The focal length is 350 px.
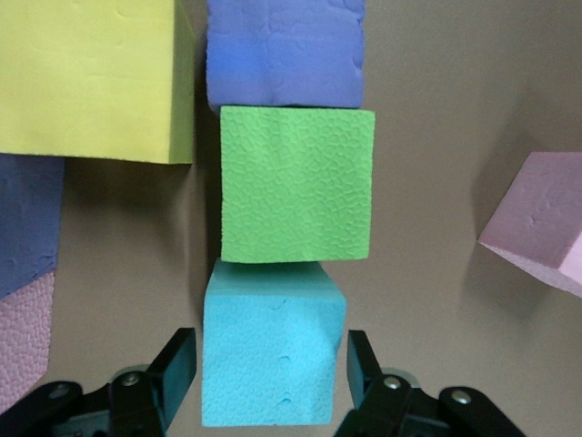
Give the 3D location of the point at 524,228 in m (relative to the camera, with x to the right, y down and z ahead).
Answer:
(0.125, 0.004, 0.190)

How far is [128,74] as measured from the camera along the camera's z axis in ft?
0.397

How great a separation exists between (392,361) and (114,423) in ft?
0.591

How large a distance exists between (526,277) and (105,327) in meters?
0.260

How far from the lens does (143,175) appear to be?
7.27 inches

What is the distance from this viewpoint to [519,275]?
22.7cm

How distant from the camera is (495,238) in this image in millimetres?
206

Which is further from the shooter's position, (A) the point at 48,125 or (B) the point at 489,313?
(B) the point at 489,313

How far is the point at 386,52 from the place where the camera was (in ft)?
0.627

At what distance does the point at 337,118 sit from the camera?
0.125 metres

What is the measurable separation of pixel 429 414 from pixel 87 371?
186mm

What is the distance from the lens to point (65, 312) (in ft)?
0.627

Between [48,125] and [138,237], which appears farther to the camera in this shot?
[138,237]

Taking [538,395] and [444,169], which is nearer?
[444,169]

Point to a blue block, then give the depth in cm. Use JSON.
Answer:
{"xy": [272, 343], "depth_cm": 13.4}

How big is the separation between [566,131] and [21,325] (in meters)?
0.316

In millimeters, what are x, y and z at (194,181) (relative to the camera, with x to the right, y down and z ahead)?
(-53, -22, 189)

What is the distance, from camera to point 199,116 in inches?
7.22
